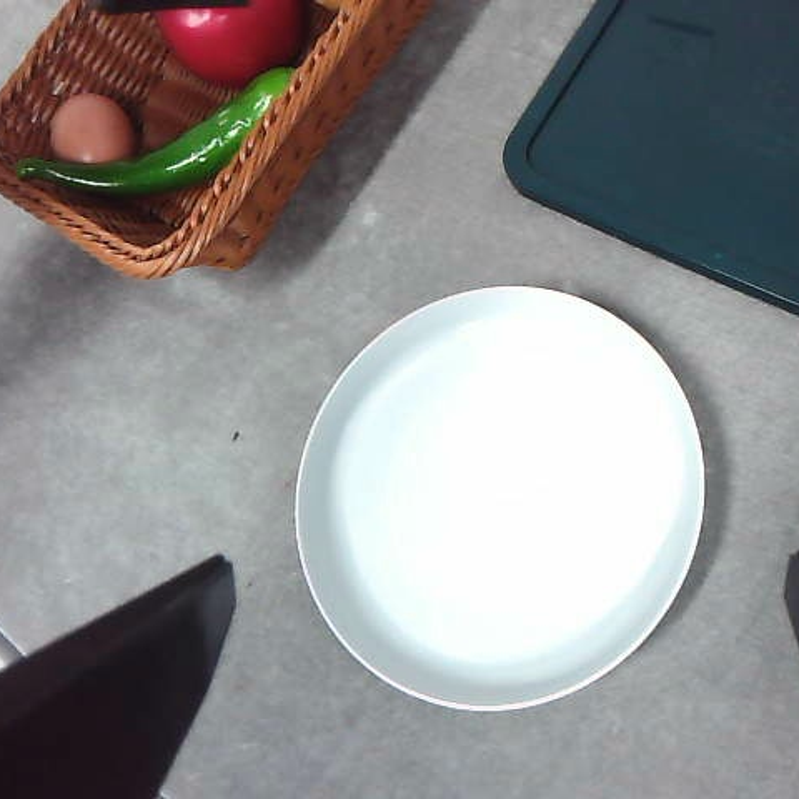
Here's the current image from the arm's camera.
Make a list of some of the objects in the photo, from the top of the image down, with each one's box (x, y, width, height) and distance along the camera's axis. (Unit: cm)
- red apple: [156, 0, 150, 88], 42.2 cm
- green chili pepper: [17, 68, 276, 127], 41.0 cm
- brown egg: [50, 93, 85, 70], 42.5 cm
- white plate: [296, 288, 408, 421], 33.8 cm

